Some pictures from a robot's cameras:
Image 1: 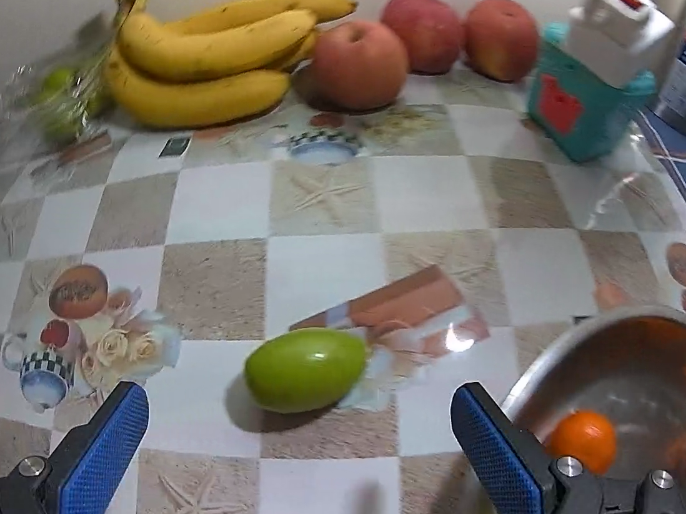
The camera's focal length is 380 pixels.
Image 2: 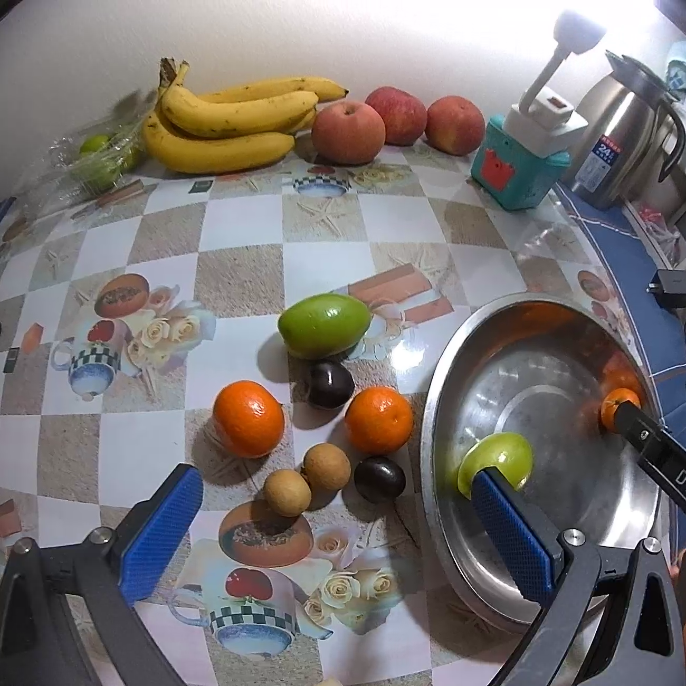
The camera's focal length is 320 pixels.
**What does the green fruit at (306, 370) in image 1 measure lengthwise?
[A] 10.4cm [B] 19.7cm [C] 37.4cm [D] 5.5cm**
[D] 5.5cm

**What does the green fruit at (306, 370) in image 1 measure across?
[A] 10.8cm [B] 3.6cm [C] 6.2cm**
[B] 3.6cm

